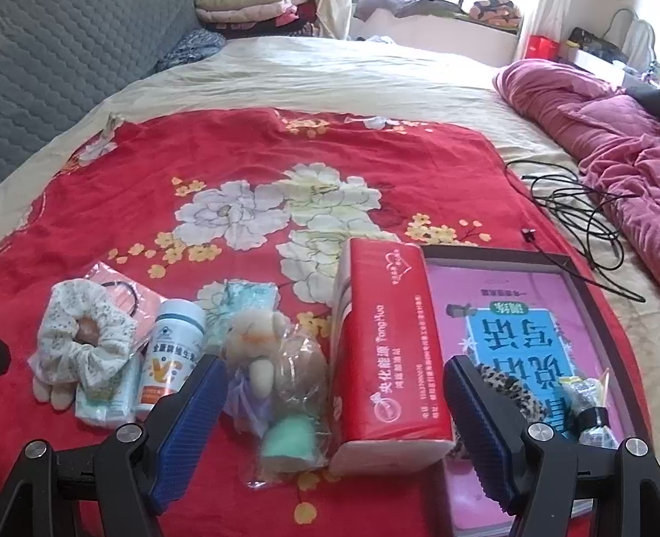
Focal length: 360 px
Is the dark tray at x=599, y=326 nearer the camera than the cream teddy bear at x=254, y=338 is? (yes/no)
no

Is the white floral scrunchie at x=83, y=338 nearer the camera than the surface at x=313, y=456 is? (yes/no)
no

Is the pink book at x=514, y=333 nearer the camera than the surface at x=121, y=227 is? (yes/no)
yes

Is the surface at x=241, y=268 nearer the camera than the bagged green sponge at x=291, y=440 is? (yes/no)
no

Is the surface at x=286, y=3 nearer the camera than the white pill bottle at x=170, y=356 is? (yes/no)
no

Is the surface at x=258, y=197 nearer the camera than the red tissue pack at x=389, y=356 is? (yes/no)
no

